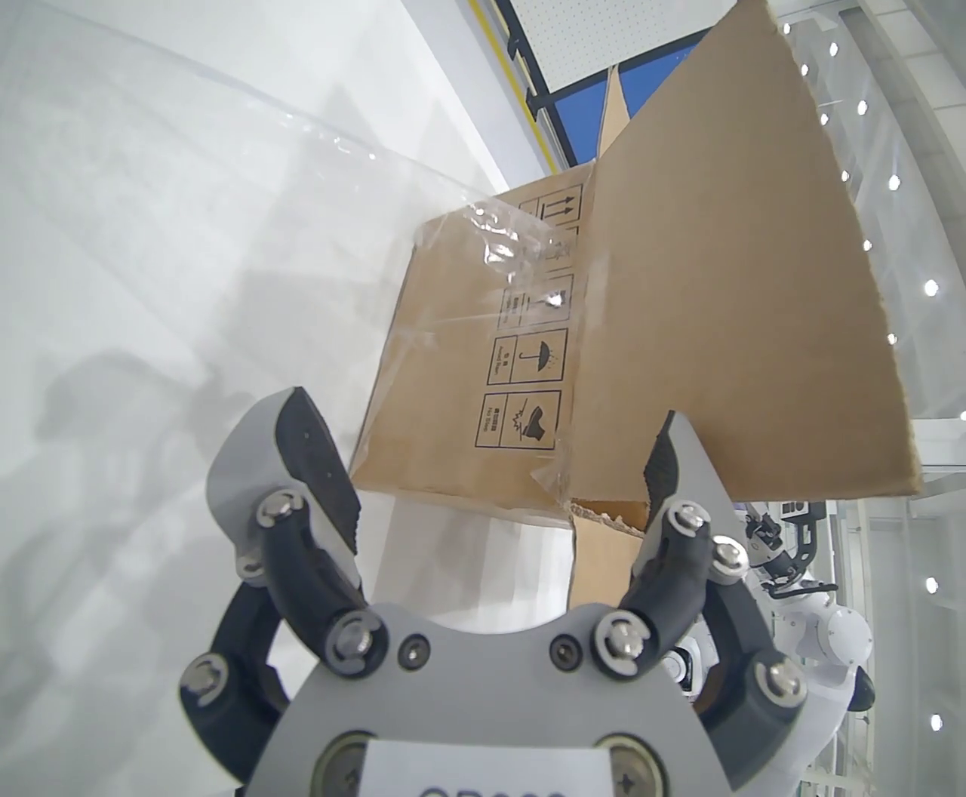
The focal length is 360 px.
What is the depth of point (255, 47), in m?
0.200
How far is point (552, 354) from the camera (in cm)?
19.8
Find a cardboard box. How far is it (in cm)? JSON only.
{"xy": [706, 278], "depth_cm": 13.8}
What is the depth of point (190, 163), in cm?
17.5
